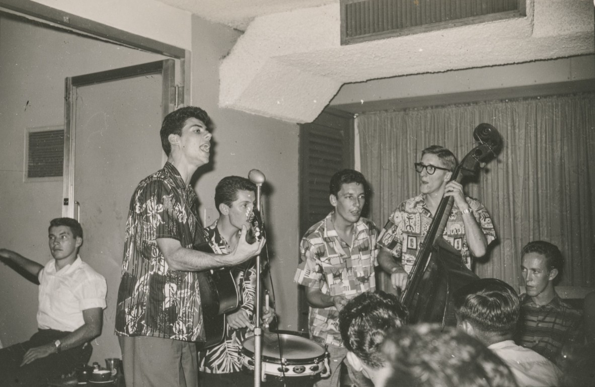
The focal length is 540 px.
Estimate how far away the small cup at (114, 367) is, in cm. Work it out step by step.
Endpoints: (113, 357), (113, 375)
Real span ≈ 14.0 cm
Span in the image = 375 − 357 = 18 px
Distance = focal length × real span / span in the image = 540 × 14.0 / 18 = 420.0 cm
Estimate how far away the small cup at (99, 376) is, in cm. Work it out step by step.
Endpoints: (90, 375), (111, 375)
Real span ≈ 15.3 cm
Span in the image = 111 − 90 = 21 px
Distance = focal length × real span / span in the image = 540 × 15.3 / 21 = 393.4 cm
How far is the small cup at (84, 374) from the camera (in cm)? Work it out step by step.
Endpoints: (86, 364), (86, 383)
Real span ≈ 13.8 cm
Span in the image = 383 − 364 = 19 px
Distance = focal length × real span / span in the image = 540 × 13.8 / 19 = 392.2 cm
